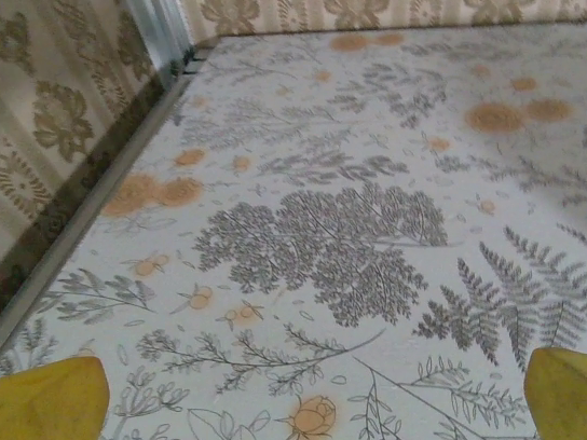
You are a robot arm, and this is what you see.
deeper of the spot at column 93, row 66 and the spot at column 391, row 135: The spot at column 93, row 66.
camera-to-spot at column 100, row 306 distance: 10in.
the spot at column 550, row 165 depth estimate: 11in.
line length the spot at column 22, row 406 to the spot at column 100, row 306: 8in.
